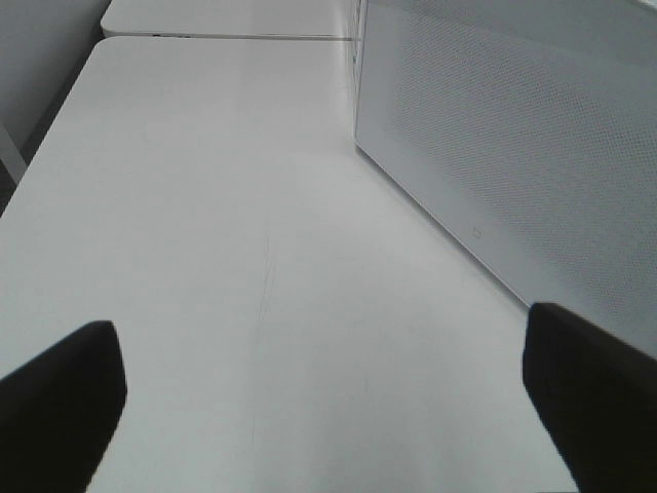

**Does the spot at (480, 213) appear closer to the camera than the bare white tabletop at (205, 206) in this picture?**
yes

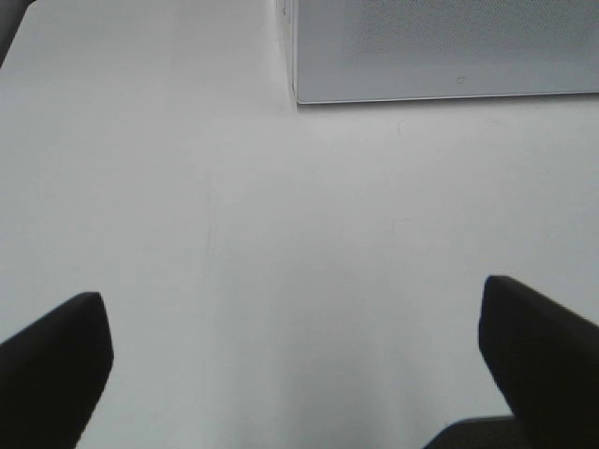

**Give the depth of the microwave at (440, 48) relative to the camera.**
around 17.9 in

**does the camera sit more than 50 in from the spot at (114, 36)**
no

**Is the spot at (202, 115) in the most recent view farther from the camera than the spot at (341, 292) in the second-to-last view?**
yes

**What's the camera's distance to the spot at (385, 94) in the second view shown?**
around 19.5 in

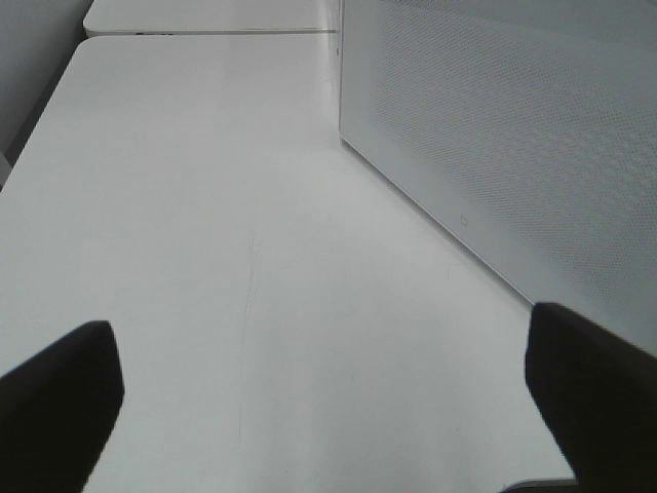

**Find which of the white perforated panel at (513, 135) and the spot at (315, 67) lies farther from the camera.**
the spot at (315, 67)

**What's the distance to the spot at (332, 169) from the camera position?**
around 20.3 in

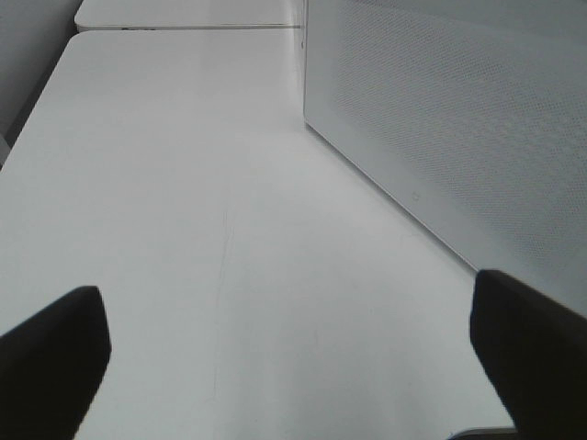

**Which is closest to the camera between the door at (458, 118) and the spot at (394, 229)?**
the door at (458, 118)

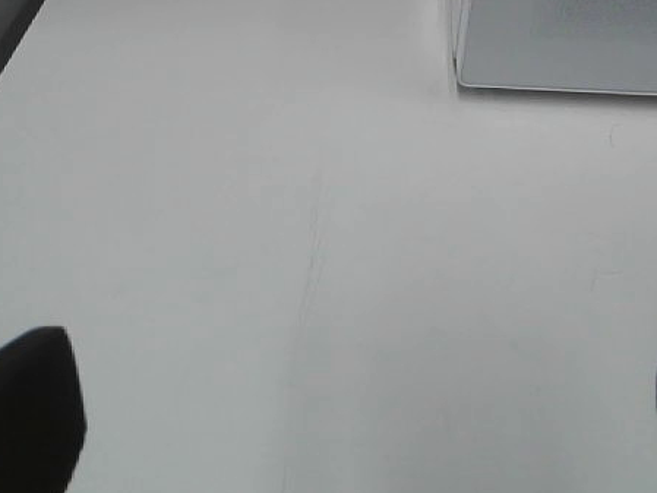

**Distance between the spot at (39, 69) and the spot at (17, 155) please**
around 3.7 in

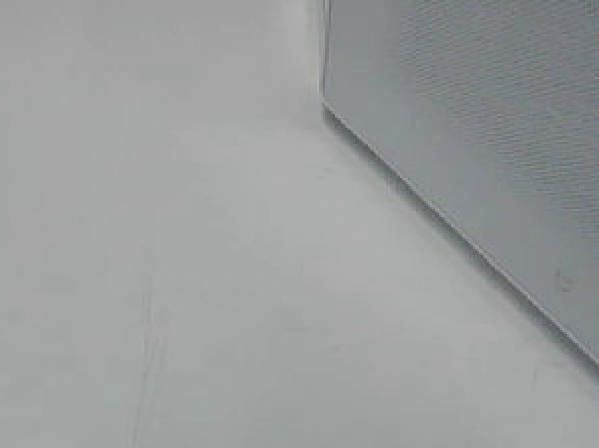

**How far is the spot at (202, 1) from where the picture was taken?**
around 24.8 in

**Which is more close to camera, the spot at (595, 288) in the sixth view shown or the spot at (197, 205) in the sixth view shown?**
the spot at (595, 288) in the sixth view shown

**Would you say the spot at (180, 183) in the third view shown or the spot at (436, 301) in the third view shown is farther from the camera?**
the spot at (180, 183) in the third view shown

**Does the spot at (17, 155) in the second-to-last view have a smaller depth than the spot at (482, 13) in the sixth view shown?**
no

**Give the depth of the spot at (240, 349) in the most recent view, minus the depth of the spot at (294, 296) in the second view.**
2.5 in

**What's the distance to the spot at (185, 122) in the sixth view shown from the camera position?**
around 21.7 in

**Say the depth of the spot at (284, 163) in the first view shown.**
around 21.2 in

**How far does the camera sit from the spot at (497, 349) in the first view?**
around 15.8 in

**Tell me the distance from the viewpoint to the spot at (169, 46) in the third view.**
around 26.5 in

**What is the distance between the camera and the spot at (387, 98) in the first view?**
around 18.3 in

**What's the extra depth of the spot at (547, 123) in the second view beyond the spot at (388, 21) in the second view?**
around 2.9 in

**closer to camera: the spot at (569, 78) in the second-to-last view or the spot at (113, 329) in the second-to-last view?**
the spot at (113, 329) in the second-to-last view

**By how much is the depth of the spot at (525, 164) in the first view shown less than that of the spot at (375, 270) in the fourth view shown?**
2.3 in

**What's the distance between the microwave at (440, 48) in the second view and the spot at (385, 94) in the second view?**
around 2.8 in

